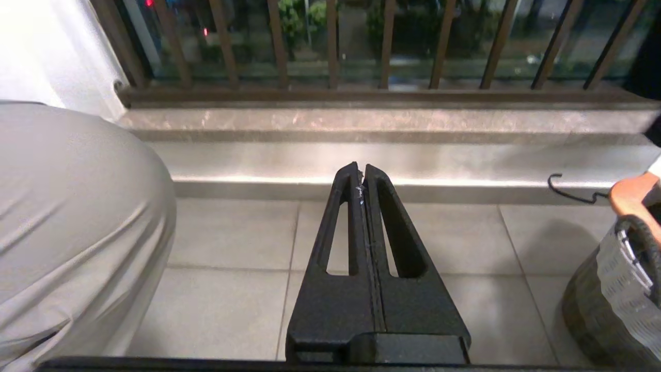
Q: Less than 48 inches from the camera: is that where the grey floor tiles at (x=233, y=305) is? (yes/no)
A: yes
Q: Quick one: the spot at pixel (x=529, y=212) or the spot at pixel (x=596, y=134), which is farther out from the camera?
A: the spot at pixel (x=529, y=212)
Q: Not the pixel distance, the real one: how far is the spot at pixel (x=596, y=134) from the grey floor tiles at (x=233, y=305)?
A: roughly 37.9 inches
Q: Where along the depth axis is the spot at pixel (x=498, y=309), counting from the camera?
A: roughly 30.8 inches
